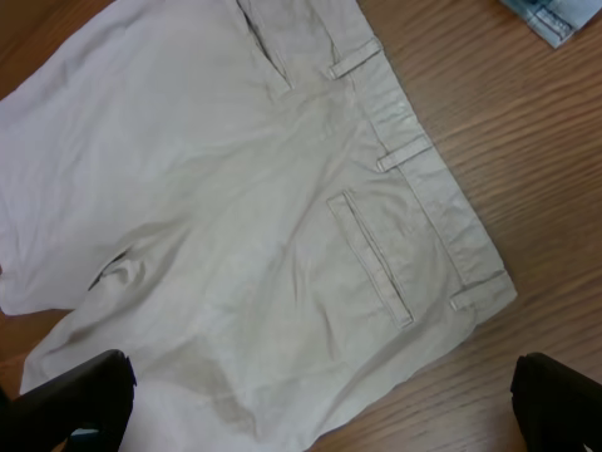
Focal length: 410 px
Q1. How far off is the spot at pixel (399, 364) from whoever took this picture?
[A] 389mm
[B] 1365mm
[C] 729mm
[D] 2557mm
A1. [A] 389mm

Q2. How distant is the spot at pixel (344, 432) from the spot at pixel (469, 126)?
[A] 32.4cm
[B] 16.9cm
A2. [A] 32.4cm

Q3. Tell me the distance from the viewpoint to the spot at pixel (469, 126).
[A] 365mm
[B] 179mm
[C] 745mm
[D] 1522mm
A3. [A] 365mm

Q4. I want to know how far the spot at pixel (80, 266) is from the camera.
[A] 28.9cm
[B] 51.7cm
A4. [B] 51.7cm

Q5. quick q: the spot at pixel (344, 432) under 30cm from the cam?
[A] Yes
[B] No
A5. [B] No

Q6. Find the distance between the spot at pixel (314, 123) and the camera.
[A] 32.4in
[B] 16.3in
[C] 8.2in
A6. [B] 16.3in

